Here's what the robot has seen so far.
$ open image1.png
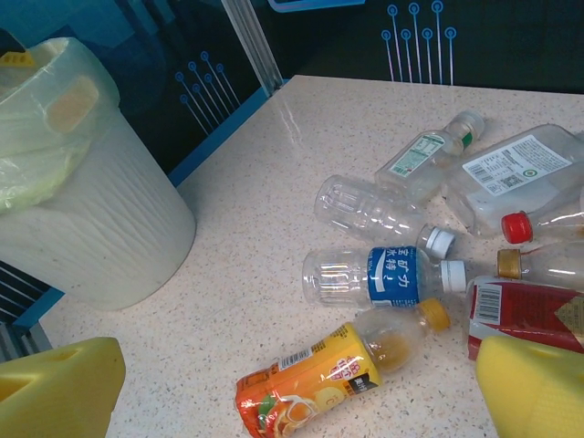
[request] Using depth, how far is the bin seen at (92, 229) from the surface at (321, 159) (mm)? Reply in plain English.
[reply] Around 347 mm.
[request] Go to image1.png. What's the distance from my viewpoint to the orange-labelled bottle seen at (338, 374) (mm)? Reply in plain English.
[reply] I'd say 301 mm.
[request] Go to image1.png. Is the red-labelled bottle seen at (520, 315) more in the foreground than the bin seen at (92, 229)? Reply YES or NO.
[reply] YES
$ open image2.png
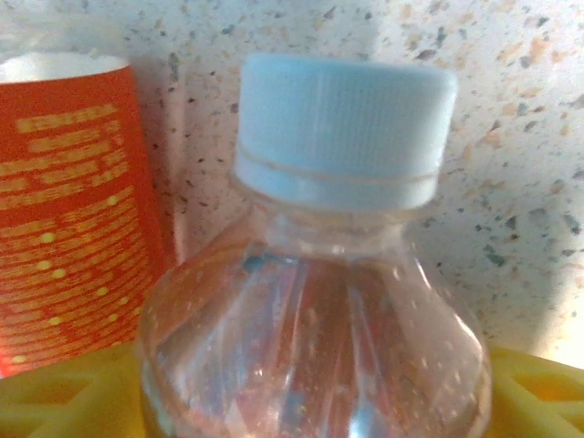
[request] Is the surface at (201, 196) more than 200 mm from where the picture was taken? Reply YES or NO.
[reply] NO
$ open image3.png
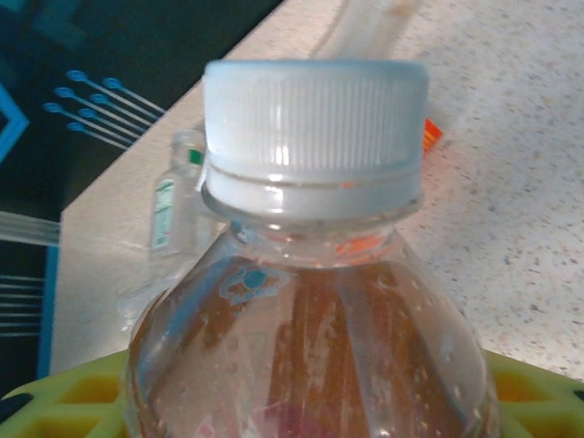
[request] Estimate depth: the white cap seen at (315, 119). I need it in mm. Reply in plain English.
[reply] I'd say 58 mm.
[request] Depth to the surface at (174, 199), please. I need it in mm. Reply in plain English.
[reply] Roughly 380 mm from the viewpoint.
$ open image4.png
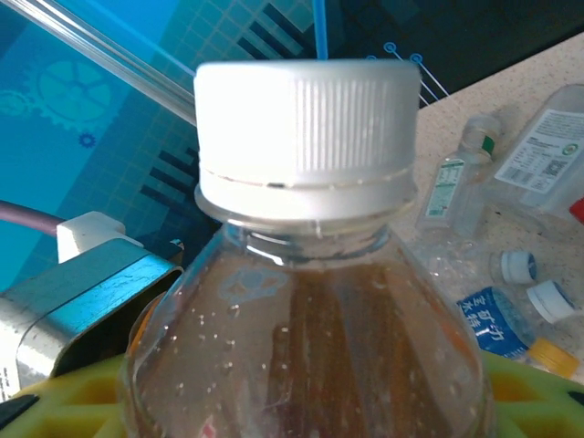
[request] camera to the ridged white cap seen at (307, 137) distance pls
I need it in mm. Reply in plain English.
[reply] The camera is 57 mm from the ridged white cap seen at (307, 137).
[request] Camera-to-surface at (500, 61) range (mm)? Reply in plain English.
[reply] 496 mm, roughly.
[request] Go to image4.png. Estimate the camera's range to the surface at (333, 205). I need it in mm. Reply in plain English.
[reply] Its depth is about 63 mm.
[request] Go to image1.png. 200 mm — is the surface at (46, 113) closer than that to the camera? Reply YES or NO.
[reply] NO
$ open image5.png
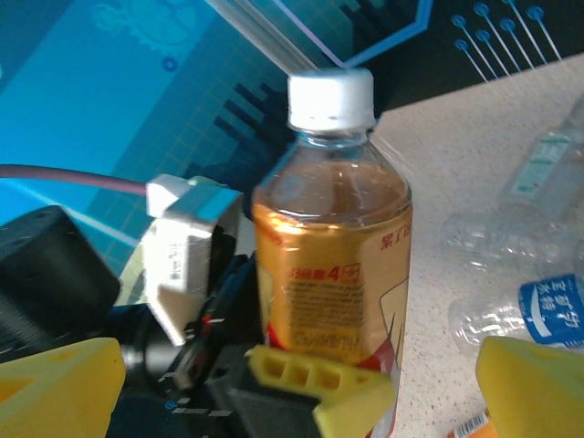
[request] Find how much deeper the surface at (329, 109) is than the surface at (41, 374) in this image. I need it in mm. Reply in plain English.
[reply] by 64 mm
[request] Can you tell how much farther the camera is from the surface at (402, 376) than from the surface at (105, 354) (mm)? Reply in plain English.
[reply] That's about 359 mm.
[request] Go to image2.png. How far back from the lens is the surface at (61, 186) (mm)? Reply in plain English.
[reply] About 69 mm from the camera.
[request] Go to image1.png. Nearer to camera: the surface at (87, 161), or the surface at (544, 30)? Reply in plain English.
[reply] The surface at (87, 161) is nearer.
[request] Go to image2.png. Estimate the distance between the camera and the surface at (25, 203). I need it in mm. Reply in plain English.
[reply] It's 67 mm away.
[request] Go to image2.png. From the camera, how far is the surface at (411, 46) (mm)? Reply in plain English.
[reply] Estimated at 73 mm.
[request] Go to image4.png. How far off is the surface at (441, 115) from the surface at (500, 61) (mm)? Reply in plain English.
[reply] Roughly 103 mm.
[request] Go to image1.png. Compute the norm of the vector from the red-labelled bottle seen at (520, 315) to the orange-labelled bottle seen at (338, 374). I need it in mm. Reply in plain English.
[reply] Somewhere around 151 mm.
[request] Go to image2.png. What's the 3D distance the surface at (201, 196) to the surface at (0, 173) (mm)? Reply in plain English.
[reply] Somewhere around 55 mm.
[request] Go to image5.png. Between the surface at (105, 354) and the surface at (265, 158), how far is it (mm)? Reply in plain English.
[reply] About 717 mm.
